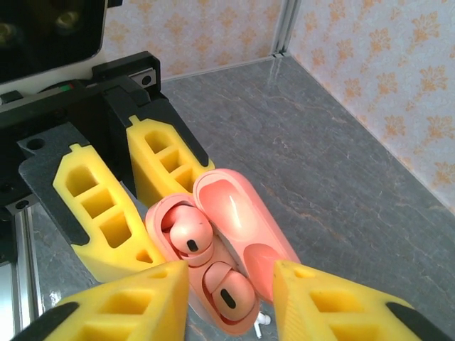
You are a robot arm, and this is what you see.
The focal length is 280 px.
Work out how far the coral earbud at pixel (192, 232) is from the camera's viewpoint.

0.096 m from the camera.

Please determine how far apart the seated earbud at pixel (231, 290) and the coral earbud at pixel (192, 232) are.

Around 0.027 m.

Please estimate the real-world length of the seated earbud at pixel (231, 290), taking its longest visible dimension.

It's 0.021 m long.

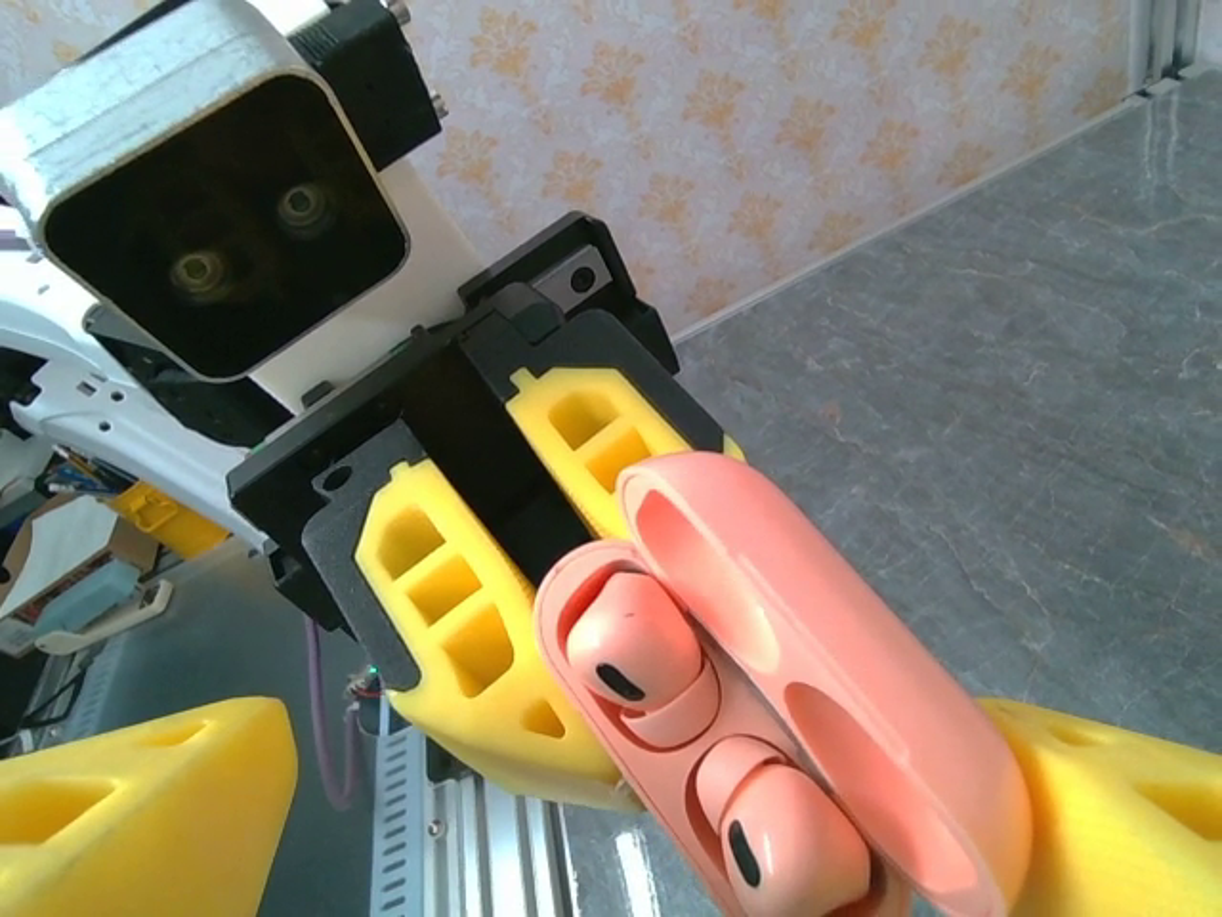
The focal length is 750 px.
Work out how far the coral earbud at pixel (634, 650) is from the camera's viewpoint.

0.088 m from the camera.

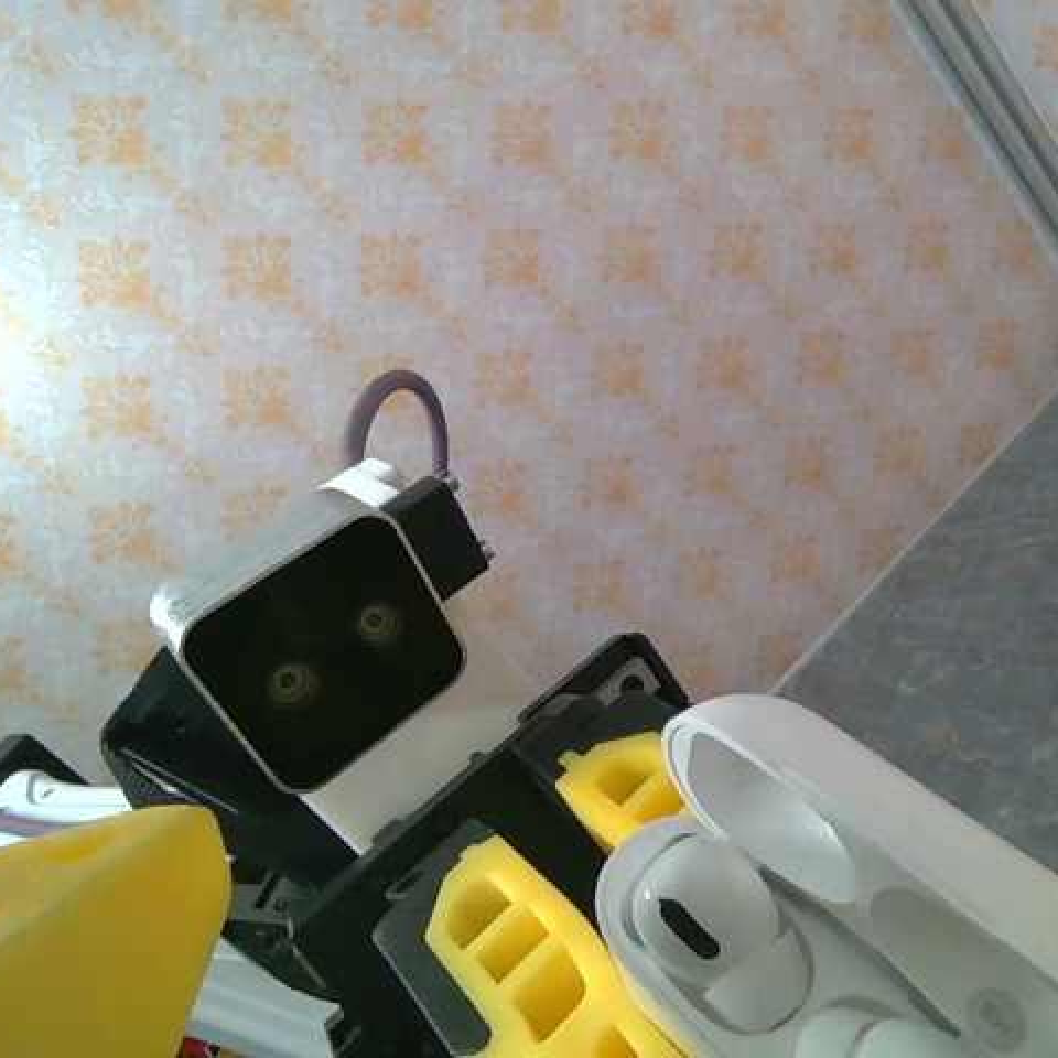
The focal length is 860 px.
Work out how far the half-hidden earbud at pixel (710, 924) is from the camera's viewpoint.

0.096 m from the camera.

